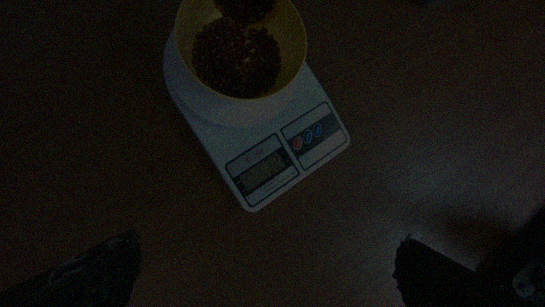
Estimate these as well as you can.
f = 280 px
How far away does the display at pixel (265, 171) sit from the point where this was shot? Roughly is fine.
0.31 m
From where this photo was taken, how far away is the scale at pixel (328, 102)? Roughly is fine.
0.33 m
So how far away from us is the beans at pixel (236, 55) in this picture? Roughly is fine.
0.28 m
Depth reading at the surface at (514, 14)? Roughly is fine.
0.44 m
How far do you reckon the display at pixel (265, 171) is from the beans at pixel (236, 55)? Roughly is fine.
0.12 m
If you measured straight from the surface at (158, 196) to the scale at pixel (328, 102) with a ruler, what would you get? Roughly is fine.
0.22 m
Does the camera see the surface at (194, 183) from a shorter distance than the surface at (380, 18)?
Yes
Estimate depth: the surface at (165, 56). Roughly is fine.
0.29 m
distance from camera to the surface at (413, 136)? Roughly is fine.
0.37 m
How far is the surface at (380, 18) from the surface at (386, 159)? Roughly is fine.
0.20 m
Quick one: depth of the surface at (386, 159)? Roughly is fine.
0.36 m
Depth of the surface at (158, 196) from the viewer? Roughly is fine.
0.30 m
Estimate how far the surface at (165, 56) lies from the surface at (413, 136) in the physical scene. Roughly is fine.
0.32 m
